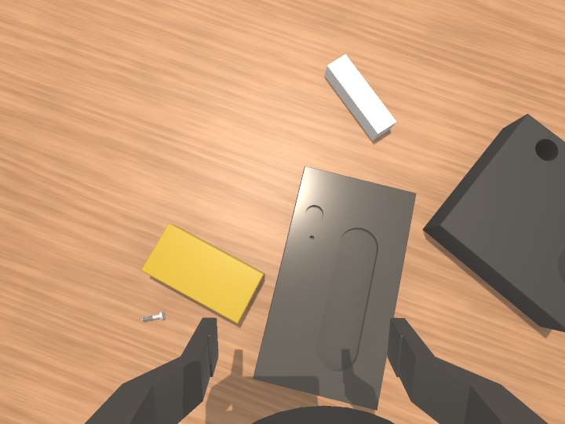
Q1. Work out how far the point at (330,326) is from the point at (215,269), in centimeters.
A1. 11.6

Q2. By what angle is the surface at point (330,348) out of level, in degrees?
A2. 0

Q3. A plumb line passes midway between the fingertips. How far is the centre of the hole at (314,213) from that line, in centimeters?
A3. 8.6

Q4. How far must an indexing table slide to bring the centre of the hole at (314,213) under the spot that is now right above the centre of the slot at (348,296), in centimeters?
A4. 8.2

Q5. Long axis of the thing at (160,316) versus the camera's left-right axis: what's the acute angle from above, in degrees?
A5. 13

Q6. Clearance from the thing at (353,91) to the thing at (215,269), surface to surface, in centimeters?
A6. 17.4

